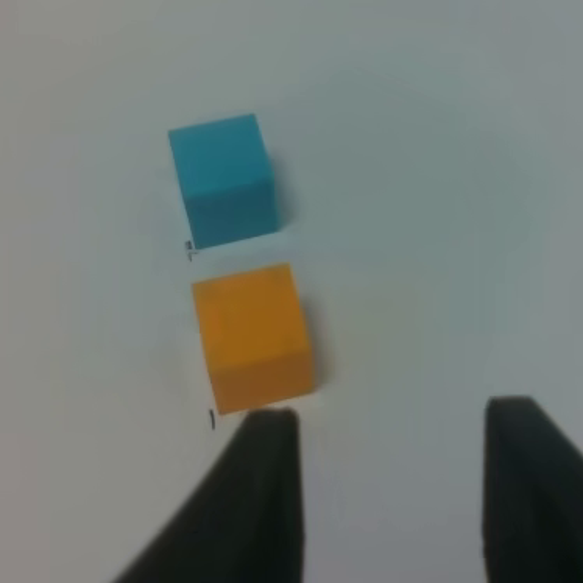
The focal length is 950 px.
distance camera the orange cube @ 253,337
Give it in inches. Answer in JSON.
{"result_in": 14.5}
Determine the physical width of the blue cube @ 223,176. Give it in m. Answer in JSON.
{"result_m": 0.041}
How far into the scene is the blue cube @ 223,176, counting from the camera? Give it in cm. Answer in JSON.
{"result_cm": 41.7}
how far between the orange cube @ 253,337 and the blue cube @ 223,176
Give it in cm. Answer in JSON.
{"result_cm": 8.3}
